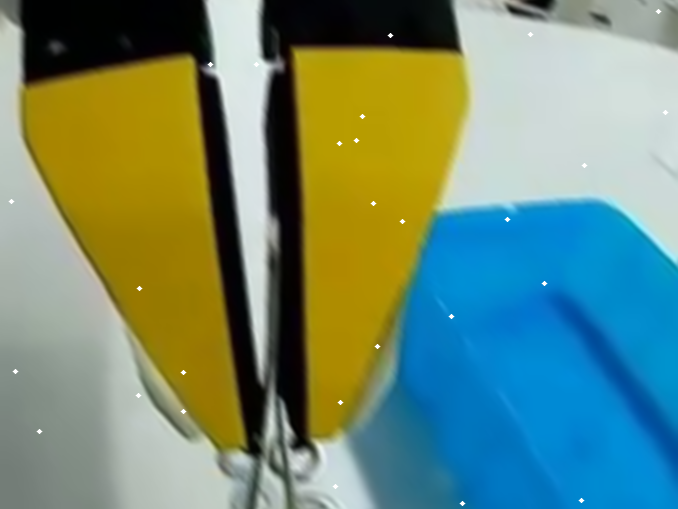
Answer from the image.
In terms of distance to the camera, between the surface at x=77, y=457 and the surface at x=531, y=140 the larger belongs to the surface at x=531, y=140.
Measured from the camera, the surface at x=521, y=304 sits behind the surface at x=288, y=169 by 0.18 metres.
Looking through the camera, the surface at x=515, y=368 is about 0.22 metres away.
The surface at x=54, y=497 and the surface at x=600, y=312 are 0.23 metres apart.
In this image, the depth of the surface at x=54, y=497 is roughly 0.15 metres.
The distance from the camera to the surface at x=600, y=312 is 0.24 metres.
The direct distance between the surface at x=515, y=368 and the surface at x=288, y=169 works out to 0.18 metres.
